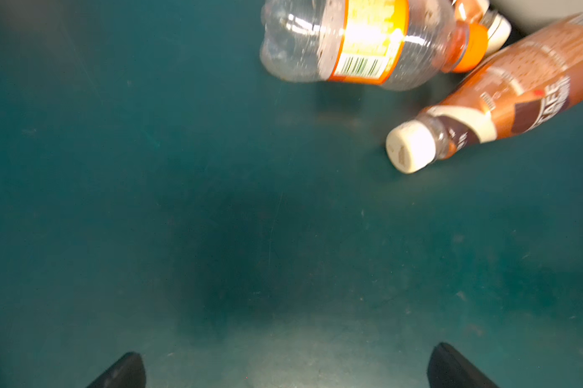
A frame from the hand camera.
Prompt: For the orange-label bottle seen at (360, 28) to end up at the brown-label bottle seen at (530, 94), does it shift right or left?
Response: right

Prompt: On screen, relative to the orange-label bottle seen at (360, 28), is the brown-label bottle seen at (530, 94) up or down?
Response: down

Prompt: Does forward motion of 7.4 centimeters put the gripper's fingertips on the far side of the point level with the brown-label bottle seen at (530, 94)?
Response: No

